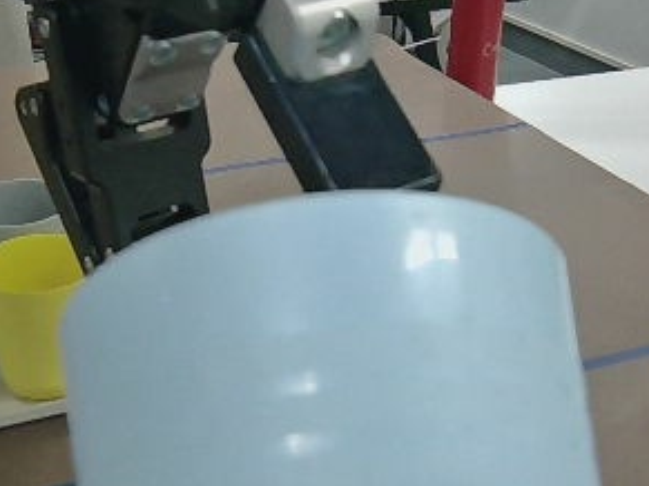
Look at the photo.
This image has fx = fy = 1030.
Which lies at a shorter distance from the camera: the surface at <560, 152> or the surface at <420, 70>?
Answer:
surface at <560, 152>
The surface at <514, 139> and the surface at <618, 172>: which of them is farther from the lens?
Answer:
surface at <618, 172>
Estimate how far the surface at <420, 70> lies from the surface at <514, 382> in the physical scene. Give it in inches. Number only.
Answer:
45.2
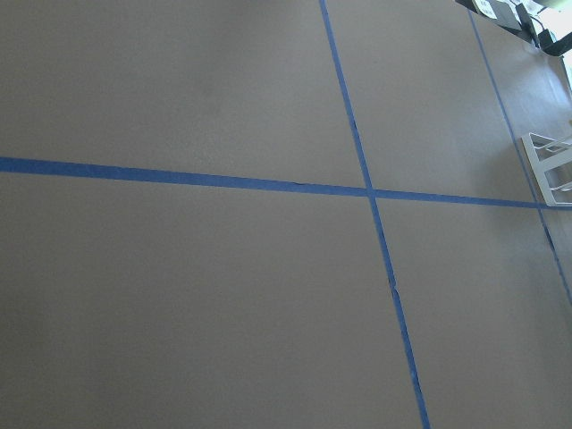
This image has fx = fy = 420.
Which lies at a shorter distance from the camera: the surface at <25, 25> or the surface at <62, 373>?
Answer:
surface at <62, 373>
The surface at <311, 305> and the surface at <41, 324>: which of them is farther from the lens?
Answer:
surface at <311, 305>
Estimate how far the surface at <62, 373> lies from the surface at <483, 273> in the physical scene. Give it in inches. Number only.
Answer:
18.4
